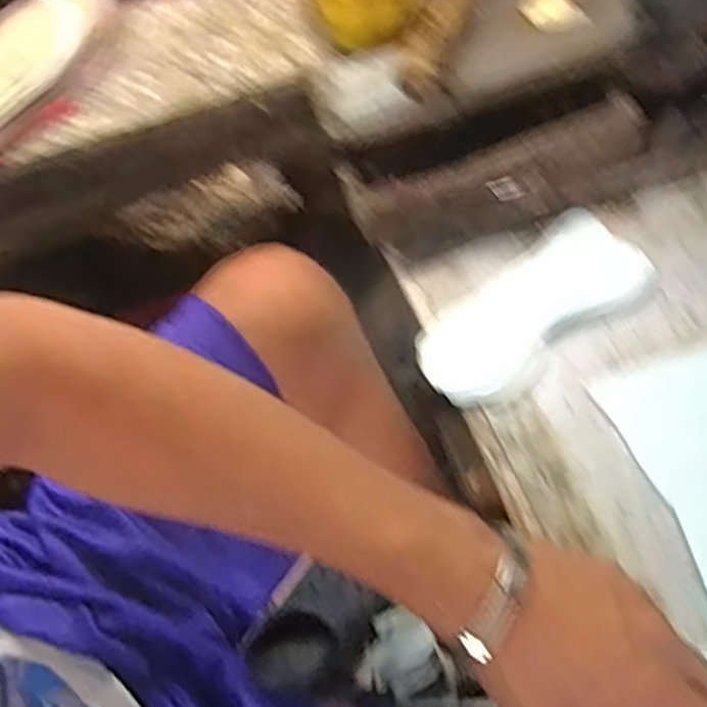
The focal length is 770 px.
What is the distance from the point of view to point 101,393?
0.328m

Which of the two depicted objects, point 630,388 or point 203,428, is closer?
point 203,428

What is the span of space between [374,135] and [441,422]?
41.7cm

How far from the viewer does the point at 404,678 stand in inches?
38.81

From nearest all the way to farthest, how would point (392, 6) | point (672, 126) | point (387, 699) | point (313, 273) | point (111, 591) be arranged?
point (111, 591)
point (313, 273)
point (392, 6)
point (672, 126)
point (387, 699)

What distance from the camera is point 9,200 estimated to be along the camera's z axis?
70.6 cm

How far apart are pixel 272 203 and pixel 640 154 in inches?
16.14

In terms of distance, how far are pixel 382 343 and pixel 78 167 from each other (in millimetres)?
444

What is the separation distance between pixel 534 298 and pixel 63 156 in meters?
0.450

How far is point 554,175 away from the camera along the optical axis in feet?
2.539

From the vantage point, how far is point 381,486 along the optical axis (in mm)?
358

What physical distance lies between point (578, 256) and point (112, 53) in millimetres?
478

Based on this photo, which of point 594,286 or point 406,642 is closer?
point 594,286

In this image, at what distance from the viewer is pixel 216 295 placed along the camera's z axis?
55.8cm

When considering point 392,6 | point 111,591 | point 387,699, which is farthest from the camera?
point 387,699

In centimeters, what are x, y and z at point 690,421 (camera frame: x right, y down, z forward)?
(36.2, 7.2, 81.9)

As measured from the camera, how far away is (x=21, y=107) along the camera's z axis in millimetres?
667

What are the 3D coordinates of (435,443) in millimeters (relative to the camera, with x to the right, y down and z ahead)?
(106, 113, 988)

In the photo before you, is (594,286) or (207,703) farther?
(594,286)

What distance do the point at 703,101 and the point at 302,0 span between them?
47.5cm

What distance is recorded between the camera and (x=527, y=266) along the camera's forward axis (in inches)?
29.30

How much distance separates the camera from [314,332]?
0.576 metres

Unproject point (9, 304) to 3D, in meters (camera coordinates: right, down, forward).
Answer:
(-0.151, -0.022, 0.345)
